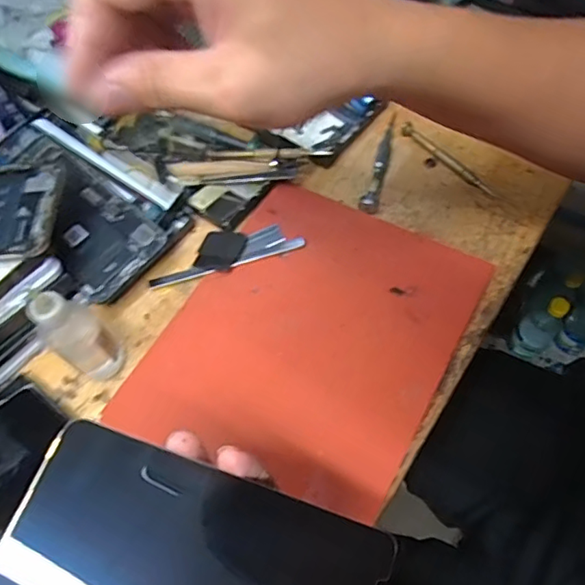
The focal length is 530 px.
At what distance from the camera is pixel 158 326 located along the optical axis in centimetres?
42.7

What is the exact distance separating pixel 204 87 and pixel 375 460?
0.255 m

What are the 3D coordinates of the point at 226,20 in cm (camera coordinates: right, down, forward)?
(-2.4, -10.2, 20.8)

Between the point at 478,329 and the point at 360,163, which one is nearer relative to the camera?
the point at 478,329

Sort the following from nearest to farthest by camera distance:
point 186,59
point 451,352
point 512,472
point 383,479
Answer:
point 186,59 < point 383,479 < point 451,352 < point 512,472

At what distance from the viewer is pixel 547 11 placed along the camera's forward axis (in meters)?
0.535

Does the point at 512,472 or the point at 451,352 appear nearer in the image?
the point at 451,352

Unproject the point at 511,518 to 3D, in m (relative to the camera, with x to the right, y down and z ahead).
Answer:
(0.195, 0.202, 0.456)

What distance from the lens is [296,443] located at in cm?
36.4

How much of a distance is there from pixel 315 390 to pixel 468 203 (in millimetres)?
214

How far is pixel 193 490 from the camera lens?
0.768 feet

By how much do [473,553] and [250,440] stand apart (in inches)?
9.64

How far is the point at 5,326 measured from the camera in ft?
1.262

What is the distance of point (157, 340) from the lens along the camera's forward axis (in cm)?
41.2

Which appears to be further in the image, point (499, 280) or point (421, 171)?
point (421, 171)

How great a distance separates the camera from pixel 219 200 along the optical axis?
0.480 m

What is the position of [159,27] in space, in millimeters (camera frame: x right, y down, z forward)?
(-59, -119, 251)

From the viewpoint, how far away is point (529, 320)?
90.0 cm

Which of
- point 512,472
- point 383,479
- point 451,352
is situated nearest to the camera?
point 383,479

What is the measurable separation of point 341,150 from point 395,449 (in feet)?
0.889

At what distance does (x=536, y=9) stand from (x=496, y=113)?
0.366 m

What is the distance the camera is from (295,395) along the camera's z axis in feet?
1.251

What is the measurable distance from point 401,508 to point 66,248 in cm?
40.4
